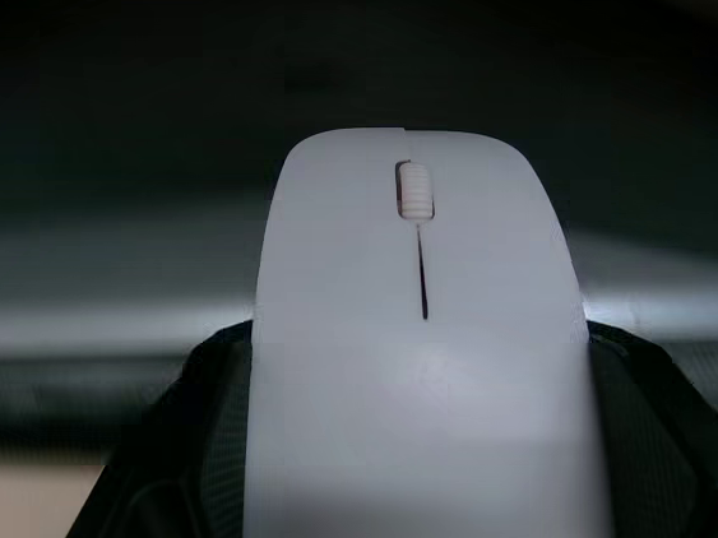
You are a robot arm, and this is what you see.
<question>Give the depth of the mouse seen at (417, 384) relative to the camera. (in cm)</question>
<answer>Maybe 7.8 centimeters.</answer>
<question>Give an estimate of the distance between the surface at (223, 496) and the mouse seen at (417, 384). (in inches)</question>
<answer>Straight line: 1.3 inches.</answer>
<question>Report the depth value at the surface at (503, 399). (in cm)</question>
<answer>7.7 centimeters from the camera.</answer>
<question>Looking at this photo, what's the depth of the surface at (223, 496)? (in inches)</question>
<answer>It's 2.6 inches away.</answer>
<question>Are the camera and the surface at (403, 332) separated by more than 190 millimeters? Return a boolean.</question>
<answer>False</answer>
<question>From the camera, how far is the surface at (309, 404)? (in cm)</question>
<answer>Estimated at 7.7 centimeters.</answer>
